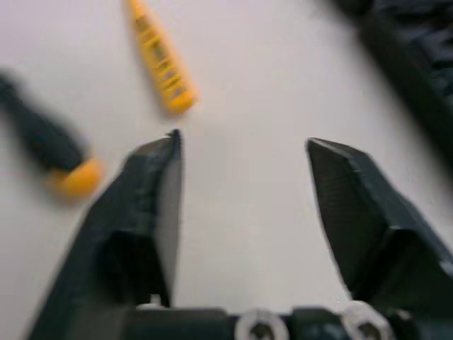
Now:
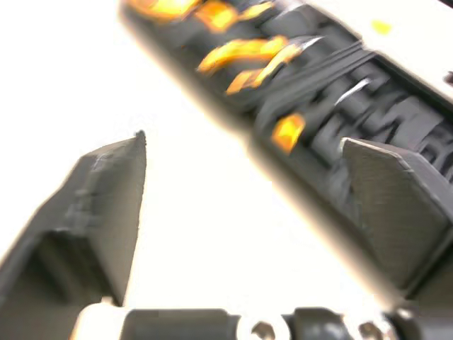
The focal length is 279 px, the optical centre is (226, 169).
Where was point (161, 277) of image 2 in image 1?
[266, 99]
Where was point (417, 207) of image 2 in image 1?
on the gripper
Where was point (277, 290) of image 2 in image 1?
[354, 136]
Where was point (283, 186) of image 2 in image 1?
[378, 75]
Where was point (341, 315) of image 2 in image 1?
on the gripper
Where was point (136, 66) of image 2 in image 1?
out of view
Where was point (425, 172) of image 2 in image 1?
on the gripper
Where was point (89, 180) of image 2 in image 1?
on the gripper
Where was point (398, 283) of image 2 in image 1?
on the gripper
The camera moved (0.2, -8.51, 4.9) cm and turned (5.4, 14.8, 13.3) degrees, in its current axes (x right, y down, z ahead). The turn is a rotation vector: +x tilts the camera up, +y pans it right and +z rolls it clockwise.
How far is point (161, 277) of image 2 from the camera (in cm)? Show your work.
Same point in image 1: (266, 99)
Lens distortion: small
With the camera's turn undone = (266, 99) rotated by (-5.4, -14.8, -13.3) degrees = (180, 127)
Parallax in y = 127 - 277 = -150 px
Pixels from centre = 127 - 169 = -42 px
Depth = (focal length × move down - pixels from centre × move ahead) / parallax = (279 × (-8.51) - (-42) × 4.9) / (-150) = (-2374.29 - (-205.8)) / (-150) = -2168.49 / (-150) = 14.5 cm
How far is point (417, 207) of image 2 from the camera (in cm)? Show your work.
Same point in image 1: it moves with the camera, so can't triangulate
Depth ≈ 6.3 cm
